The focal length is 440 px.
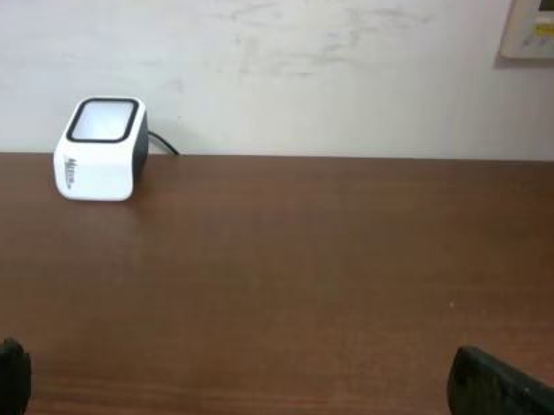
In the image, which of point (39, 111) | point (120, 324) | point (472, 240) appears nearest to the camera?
point (120, 324)

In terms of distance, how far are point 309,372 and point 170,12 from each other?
454 millimetres

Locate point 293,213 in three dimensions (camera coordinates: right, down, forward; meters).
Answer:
(0.017, 0.007, 0.493)

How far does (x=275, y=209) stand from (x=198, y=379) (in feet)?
0.793

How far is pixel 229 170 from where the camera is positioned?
1.909ft

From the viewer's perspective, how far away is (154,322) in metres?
0.333

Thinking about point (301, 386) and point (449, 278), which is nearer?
point (301, 386)

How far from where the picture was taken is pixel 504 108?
0.628 metres

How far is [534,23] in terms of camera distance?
22.55 inches

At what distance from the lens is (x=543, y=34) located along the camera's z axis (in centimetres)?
58.0

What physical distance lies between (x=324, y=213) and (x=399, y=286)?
0.439 feet

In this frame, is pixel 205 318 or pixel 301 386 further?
pixel 205 318

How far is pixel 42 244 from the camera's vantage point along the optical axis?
1.355ft

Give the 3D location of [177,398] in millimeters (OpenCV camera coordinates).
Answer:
(-64, 123, 276)

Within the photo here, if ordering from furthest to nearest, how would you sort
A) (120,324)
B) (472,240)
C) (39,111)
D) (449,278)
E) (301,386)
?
(39,111) > (472,240) > (449,278) > (120,324) > (301,386)

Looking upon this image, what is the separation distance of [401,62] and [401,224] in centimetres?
23.2

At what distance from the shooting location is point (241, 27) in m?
0.550

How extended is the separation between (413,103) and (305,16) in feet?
0.621

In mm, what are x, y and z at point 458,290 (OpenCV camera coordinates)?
(156, 72, 392)

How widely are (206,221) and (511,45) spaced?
451 mm

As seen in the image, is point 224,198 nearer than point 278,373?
No

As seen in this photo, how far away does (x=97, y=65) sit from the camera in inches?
22.01

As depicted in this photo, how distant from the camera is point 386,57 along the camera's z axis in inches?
22.90
